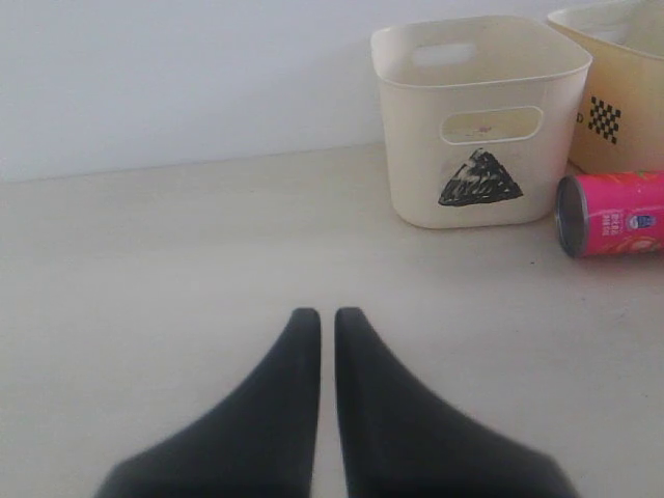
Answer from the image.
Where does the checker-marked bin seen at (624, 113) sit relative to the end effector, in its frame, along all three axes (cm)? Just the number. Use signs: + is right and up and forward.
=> (24.7, 0.8, 34.0)
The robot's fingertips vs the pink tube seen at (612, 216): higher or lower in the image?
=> Lower.
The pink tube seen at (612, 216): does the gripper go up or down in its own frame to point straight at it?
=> down
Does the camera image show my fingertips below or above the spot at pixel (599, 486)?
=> Above.
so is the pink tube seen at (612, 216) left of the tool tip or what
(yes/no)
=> No.
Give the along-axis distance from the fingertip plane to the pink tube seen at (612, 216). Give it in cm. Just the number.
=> 24.3
